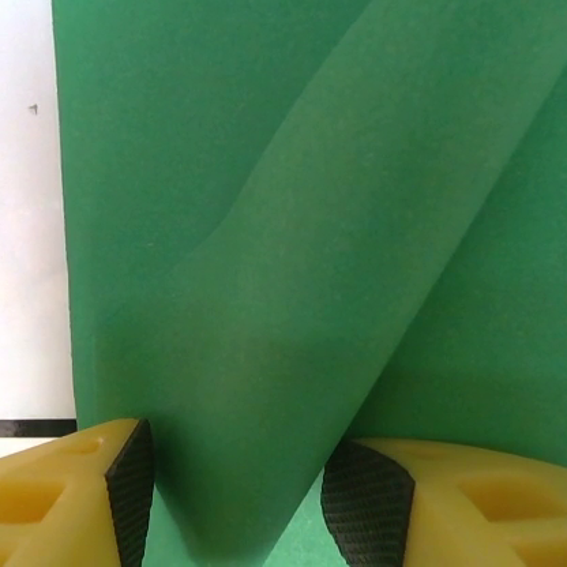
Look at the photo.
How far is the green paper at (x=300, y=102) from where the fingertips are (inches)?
2.3 in

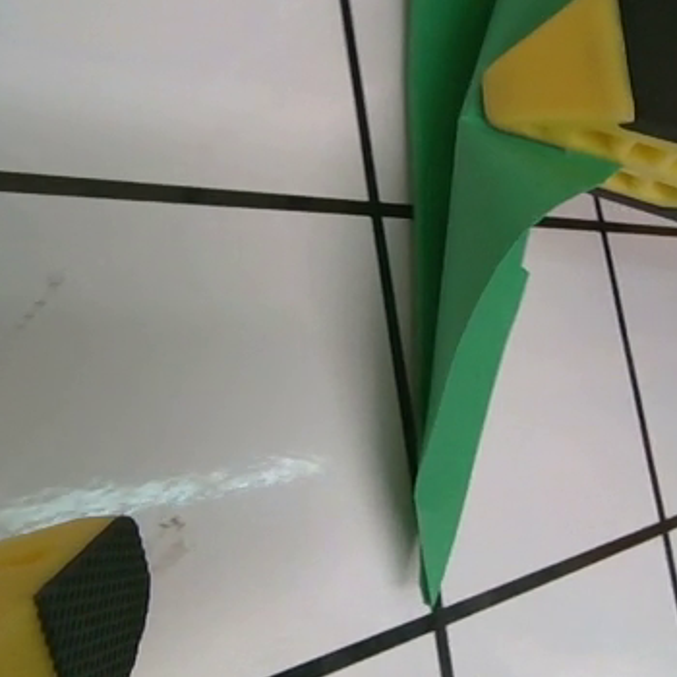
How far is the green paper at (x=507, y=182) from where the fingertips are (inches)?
4.2 in

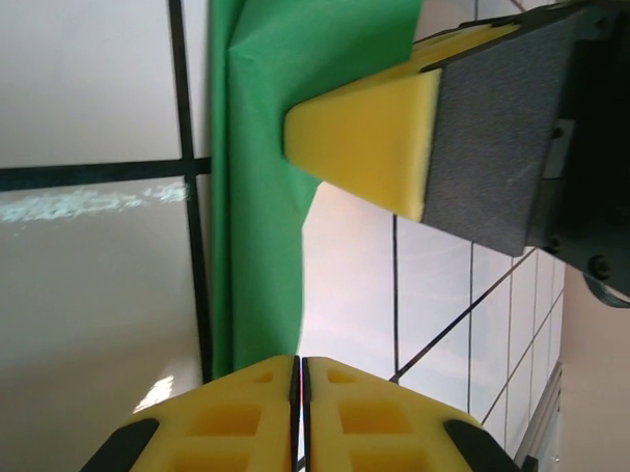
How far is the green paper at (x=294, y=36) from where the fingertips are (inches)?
3.2 in

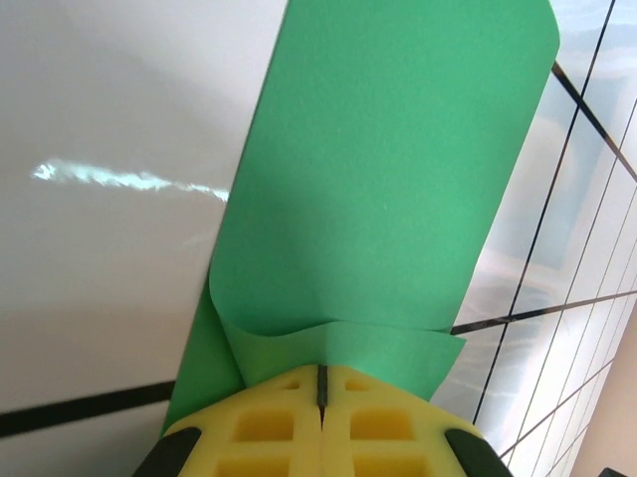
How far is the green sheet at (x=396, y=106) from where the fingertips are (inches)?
2.6 in

